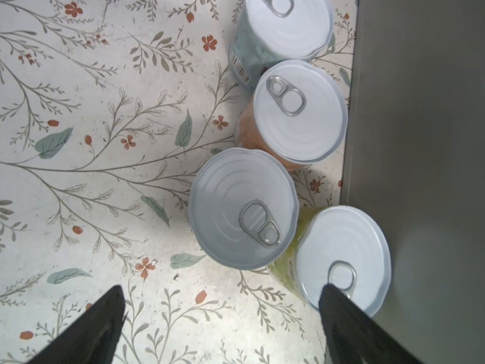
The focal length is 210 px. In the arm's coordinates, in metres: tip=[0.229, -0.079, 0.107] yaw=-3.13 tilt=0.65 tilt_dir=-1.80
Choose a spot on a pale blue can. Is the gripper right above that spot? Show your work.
Pale blue can: at (285, 21)
Going straight down, the gripper lands at: (200, 256)
Gap right in the picture ≈ 0.059 m
Gap up in the picture ≈ 0.173 m
Picture right, in the arm's axes = (cos(yaw), sin(yaw)) = (cos(-3.13), sin(-3.13)) = (-1.000, -0.012)
Picture up, in the arm's axes = (-sin(yaw), cos(yaw)) = (0.012, -1.000)
Move = gap right × picture right + gap up × picture up = 0.059 × (-1.000, -0.012) + 0.173 × (0.012, -1.000) = (-0.057, -0.174) m
New position = tip + move = (0.229, -0.079) + (-0.057, -0.174) = (0.172, -0.253) m
Length of the move = √((-0.057)² + (-0.174)²) = 0.183 m
Lined up (within 0.02 m)? 0.183 ≥ 0.02, so no
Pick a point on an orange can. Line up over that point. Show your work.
Orange can: at (301, 113)
Going straight down, the gripper lands at: (200, 256)
Gap right in the picture ≈ 0.068 m
Gap up in the picture ≈ 0.103 m
Picture right, in the arm's axes = (cos(yaw), sin(yaw)) = (cos(-3.13), sin(-3.13)) = (-1.000, -0.012)
Picture up, in the arm's axes = (-sin(yaw), cos(yaw)) = (0.012, -1.000)
Move = gap right × picture right + gap up × picture up = 0.068 × (-1.000, -0.012) + 0.103 × (0.012, -1.000) = (-0.067, -0.104) m
New position = tip + move = (0.229, -0.079) + (-0.067, -0.104) = (0.162, -0.183) m
Length of the move = √((-0.067)² + (-0.104)²) = 0.124 m
Lined up already (within 0.02 m)? 0.124 ≥ 0.02, so no
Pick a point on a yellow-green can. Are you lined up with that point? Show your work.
Yellow-green can: at (343, 245)
Going straight down, the gripper lands at: (200, 256)
Gap right in the picture ≈ 0.096 m
Gap up in the picture ≈ 0.013 m
Picture right, in the arm's axes = (cos(yaw), sin(yaw)) = (cos(-3.13), sin(-3.13)) = (-1.000, -0.012)
Picture up, in the arm's axes = (-sin(yaw), cos(yaw)) = (0.012, -1.000)
Move = gap right × picture right + gap up × picture up = 0.096 × (-1.000, -0.012) + 0.013 × (0.012, -1.000) = (-0.096, -0.014) m
New position = tip + move = (0.229, -0.079) + (-0.096, -0.014) = (0.133, -0.093) m
Length of the move = √((-0.096)² + (-0.014)²) = 0.097 m
Lined up (within 0.02 m)? 0.097 ≥ 0.02, so no
